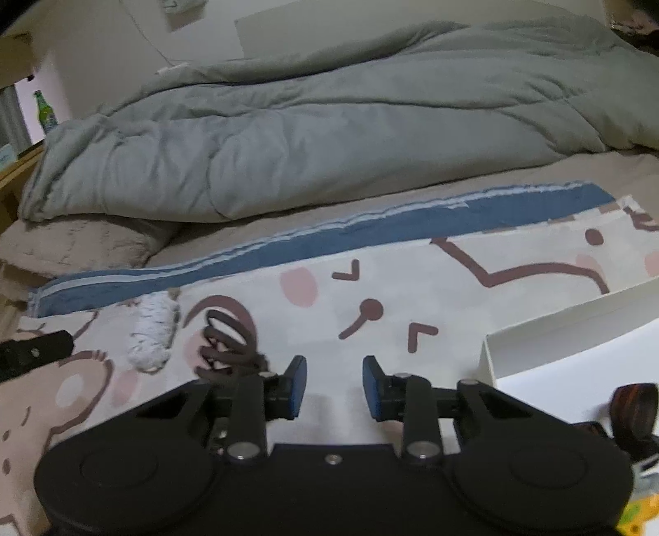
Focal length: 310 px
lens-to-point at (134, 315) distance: 0.304 m
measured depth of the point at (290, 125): 0.415 m
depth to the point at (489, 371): 0.141 m
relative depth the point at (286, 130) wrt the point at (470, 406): 0.339 m
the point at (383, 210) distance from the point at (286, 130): 0.200 m
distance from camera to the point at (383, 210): 0.358 m
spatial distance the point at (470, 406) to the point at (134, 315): 0.359 m
